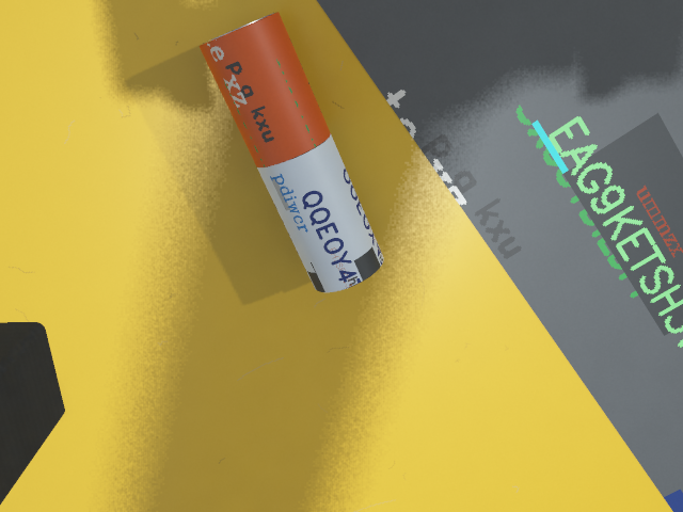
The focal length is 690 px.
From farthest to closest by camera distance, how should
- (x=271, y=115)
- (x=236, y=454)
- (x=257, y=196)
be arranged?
1. (x=236, y=454)
2. (x=257, y=196)
3. (x=271, y=115)

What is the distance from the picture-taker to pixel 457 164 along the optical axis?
0.190 meters

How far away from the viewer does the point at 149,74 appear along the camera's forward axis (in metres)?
0.184

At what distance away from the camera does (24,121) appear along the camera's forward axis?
0.191m

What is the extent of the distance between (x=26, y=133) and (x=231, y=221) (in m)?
0.059

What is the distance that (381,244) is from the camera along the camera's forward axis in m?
0.200

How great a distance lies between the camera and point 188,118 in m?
0.189

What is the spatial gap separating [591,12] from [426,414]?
0.129 metres

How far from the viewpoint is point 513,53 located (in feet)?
0.584

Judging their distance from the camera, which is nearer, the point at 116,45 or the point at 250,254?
the point at 116,45

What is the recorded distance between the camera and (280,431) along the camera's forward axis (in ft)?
0.745

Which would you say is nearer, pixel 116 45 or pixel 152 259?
pixel 116 45

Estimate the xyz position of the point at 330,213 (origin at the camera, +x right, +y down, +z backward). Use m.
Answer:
(-0.003, -0.011, -0.176)

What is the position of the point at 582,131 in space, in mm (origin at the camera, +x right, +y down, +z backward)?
(65, -34, -185)

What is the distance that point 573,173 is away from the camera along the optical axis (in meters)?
0.190

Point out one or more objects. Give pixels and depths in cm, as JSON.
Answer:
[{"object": "battery", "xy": [294, 152], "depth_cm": 16.9}]

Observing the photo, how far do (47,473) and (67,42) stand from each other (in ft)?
0.466

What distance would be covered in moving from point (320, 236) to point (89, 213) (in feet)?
0.231
